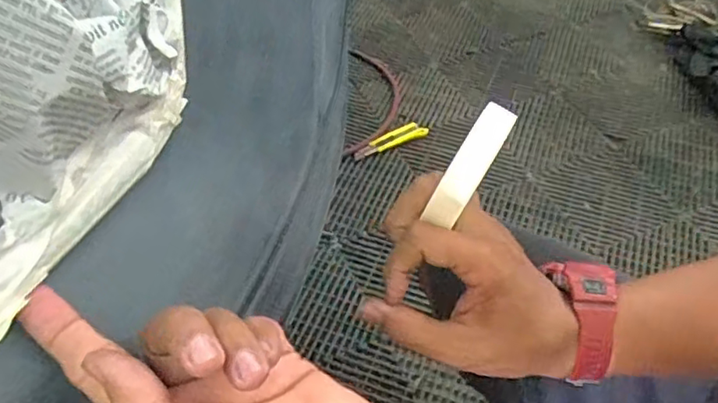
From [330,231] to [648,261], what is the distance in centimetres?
54.6

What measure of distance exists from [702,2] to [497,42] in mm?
523

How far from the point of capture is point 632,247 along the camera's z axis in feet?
3.316

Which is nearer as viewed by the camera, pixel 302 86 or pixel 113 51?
pixel 113 51

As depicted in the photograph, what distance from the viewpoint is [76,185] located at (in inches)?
10.37

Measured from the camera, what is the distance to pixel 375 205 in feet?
3.607

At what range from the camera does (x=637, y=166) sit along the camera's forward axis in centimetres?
115.0

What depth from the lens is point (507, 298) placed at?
0.330 m

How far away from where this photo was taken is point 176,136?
1.064 feet

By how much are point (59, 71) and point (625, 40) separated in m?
1.429

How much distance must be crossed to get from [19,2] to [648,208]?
1.110 m

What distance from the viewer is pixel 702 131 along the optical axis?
117.0 cm

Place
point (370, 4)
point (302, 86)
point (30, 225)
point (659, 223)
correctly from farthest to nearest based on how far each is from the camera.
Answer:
point (370, 4) → point (659, 223) → point (302, 86) → point (30, 225)

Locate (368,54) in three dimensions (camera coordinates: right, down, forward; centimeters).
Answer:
(2.2, -33.4, 137.3)

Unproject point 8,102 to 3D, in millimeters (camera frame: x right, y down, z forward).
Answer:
(-113, -32, 200)

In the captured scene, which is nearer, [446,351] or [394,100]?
[446,351]

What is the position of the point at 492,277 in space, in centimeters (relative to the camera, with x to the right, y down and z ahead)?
(7.4, 4.2, 32.9)

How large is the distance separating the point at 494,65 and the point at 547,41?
0.452 feet

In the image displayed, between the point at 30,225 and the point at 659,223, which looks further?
the point at 659,223

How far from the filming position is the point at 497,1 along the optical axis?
1589mm

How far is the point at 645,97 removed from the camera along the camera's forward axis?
125.1cm

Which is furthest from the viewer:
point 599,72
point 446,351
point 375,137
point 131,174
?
point 599,72

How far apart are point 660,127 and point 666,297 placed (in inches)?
37.55
